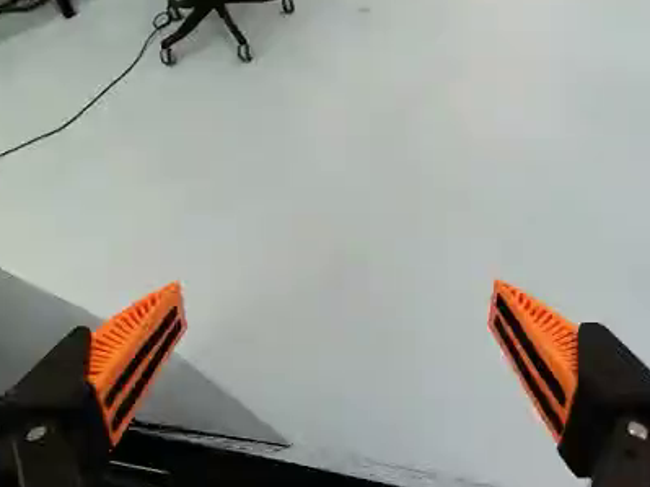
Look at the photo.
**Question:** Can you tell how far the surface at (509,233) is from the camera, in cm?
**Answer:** 105.5 centimetres

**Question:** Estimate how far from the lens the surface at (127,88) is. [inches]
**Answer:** 67.1 inches

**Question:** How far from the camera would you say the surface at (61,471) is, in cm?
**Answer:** 10.1 centimetres

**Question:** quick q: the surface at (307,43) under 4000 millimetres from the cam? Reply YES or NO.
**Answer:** YES

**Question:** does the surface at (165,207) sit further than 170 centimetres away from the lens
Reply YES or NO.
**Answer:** NO

